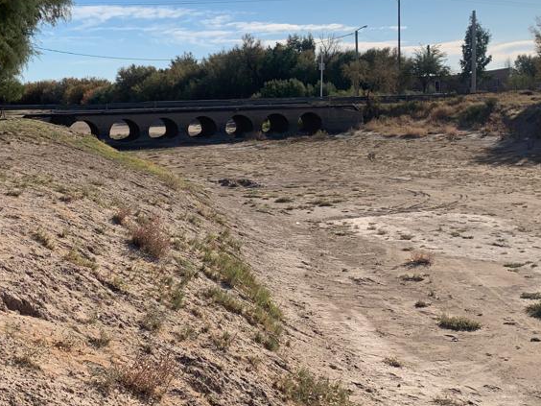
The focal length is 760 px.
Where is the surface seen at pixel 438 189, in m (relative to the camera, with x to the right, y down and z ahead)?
(7.98, -0.67, 36.79)

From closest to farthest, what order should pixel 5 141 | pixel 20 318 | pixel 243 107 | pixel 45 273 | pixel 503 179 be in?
pixel 20 318 → pixel 45 273 → pixel 5 141 → pixel 503 179 → pixel 243 107

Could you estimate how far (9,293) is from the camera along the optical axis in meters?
8.56

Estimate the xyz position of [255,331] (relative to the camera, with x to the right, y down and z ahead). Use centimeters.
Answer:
(-23, 194, 1179)

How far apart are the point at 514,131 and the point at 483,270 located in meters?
40.6

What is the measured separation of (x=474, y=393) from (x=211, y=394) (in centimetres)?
478

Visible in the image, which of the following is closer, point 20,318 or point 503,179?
point 20,318

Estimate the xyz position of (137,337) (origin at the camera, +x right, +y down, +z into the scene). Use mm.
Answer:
(-1586, 1592, 9181)

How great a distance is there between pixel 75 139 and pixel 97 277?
27044 mm

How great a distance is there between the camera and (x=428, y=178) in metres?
41.9

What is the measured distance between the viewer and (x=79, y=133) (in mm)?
44387

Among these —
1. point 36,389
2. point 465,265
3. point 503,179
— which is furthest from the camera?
point 503,179

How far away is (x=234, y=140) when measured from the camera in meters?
71.4

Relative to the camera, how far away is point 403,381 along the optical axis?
11622mm

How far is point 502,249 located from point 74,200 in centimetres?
1257

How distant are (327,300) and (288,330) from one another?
139 inches

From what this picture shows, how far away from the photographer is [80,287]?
1002cm

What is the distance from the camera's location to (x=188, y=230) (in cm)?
1911

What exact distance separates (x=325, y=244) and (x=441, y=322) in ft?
28.2

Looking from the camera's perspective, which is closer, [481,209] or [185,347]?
[185,347]

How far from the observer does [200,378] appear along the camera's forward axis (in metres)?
8.64

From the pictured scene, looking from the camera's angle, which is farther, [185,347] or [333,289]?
[333,289]

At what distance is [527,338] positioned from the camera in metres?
14.1
